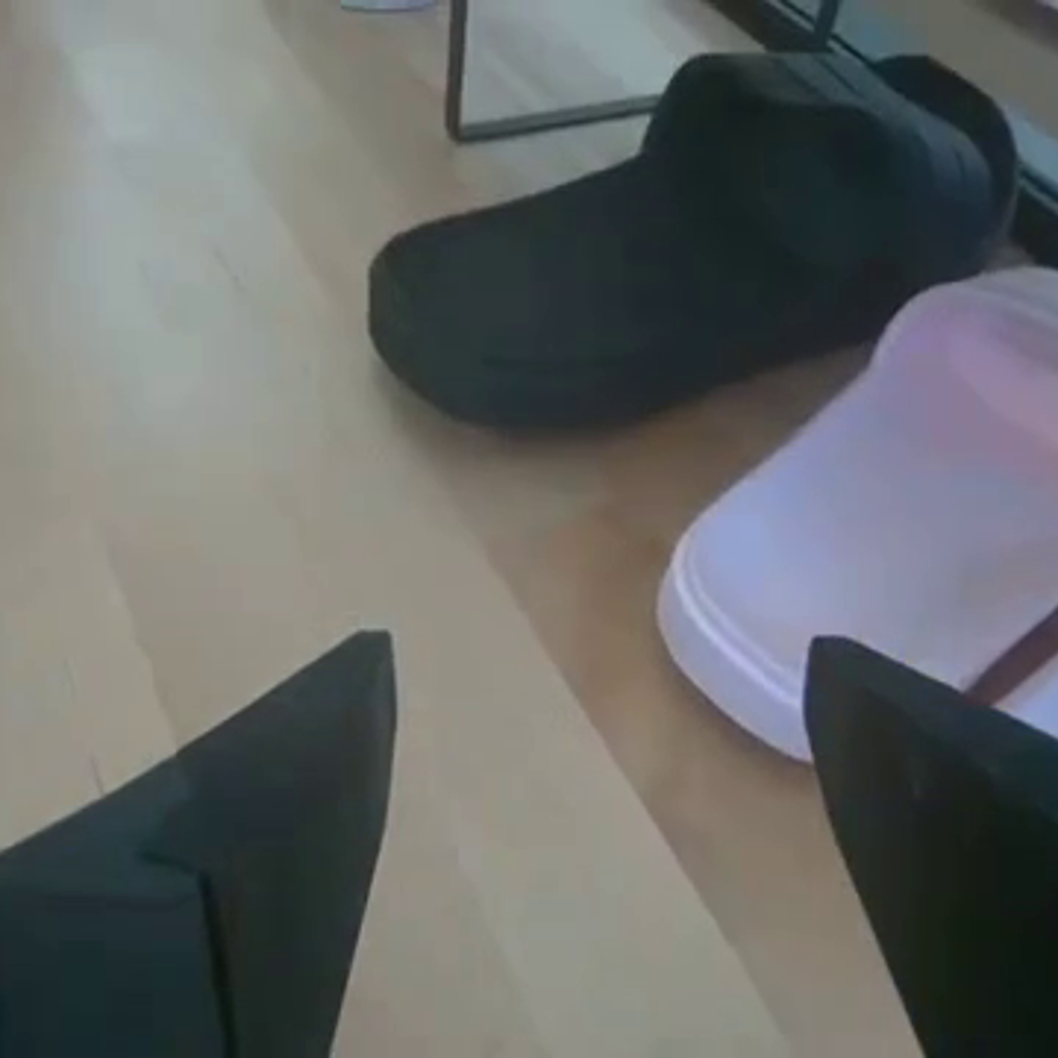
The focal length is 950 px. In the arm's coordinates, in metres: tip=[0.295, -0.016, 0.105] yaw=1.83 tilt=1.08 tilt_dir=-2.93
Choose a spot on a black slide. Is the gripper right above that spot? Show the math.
Black slide: pixel (577, 304)
Where the gripper would land: (524, 989)
Offset right in the picture ≈ 0.014 m
Offset up in the picture ≈ 0.200 m
Picture right, in the arm's axes = (cos(yaw), sin(yaw)) = (cos(1.83), sin(1.83)) = (-0.256, 0.967)
Picture up, in the arm's axes = (-sin(yaw), cos(yaw)) = (-0.967, -0.256)
Move = offset right × picture right + offset up × picture up = 0.014 × (-0.256, 0.967) + 0.200 × (-0.967, -0.256) = (-0.197, -0.038) m
Target = tip + move = (0.295, -0.016) + (-0.197, -0.038) = (0.098, -0.054) m
Length of the move = √((-0.197)² + (-0.038)²) = 0.201 m
Lined up (within 0.02 m)? 0.201 ≥ 0.02, so no
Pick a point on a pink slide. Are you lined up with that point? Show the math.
Pink slide: pixel (1041, 424)
Where the gripper would land: (524, 989)
Offset right in the picture ≈ 0.163 m
Offset up in the picture ≈ 0.162 m
Picture right, in the arm's axes = (cos(yaw), sin(yaw)) = (cos(1.83), sin(1.83)) = (-0.256, 0.967)
Picture up, in the arm's axes = (-sin(yaw), cos(yaw)) = (-0.967, -0.256)
Move = offset right × picture right + offset up × picture up = 0.163 × (-0.256, 0.967) + 0.162 × (-0.967, -0.256) = (-0.198, 0.116) m
Target = tip + move = (0.295, -0.016) + (-0.198, 0.116) = (0.097, 0.100) m
Length of the move = √((-0.198)² + 0.116²) = 0.229 m
Lined up (within 0.02 m)? 0.229 ≥ 0.02, so no
